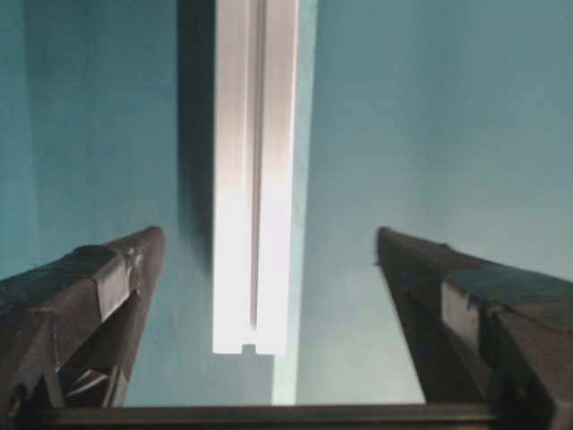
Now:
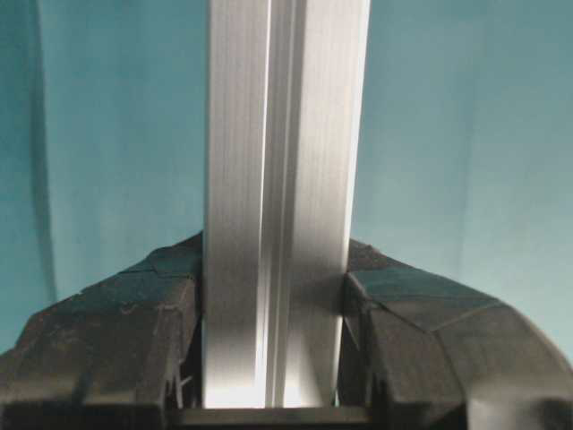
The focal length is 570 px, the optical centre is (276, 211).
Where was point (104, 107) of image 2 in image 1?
out of view
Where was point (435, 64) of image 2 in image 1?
out of view
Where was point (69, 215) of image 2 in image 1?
out of view
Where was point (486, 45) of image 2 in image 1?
out of view
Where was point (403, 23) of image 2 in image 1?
out of view
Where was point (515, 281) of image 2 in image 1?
out of view
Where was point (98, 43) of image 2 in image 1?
out of view
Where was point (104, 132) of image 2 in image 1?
out of view
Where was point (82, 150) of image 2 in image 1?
out of view
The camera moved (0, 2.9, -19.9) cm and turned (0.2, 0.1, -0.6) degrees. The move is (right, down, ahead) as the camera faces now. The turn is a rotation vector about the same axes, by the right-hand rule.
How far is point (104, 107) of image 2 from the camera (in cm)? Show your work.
Same point in image 1: out of view, so can't triangulate
Estimated depth ≈ 41.7 cm
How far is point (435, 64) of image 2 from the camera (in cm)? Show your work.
Same point in image 1: out of view, so can't triangulate
Estimated depth ≈ 41.7 cm
